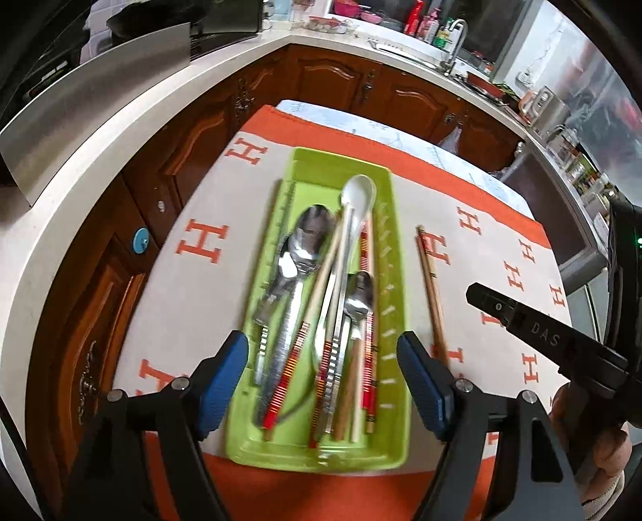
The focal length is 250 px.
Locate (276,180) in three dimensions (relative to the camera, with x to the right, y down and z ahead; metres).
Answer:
(-0.053, -0.111, 0.286)

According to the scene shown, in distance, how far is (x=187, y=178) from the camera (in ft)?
1.26

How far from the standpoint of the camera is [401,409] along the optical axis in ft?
0.49

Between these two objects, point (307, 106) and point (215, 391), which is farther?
point (307, 106)

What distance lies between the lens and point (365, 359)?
19.7cm

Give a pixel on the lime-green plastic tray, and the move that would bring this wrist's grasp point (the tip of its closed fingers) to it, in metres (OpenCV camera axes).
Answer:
(395, 256), offset (0.070, -0.048, 0.089)

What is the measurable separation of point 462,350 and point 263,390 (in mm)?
208

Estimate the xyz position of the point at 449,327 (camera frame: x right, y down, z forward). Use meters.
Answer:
(0.142, 0.061, 0.239)

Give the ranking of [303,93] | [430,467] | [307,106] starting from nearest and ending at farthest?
1. [430,467]
2. [307,106]
3. [303,93]

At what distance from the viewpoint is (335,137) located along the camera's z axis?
36.2 centimetres

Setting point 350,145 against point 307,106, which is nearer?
point 350,145

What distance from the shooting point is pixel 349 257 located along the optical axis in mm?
239

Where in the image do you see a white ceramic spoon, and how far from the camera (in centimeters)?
(356, 192), 27.4 centimeters

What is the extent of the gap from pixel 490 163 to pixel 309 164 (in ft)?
3.68

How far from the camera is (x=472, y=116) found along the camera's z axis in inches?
28.98

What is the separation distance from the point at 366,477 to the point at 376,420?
5.7 centimetres

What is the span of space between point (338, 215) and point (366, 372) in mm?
167

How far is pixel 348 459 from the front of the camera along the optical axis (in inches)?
5.41

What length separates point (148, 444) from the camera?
0.13 m
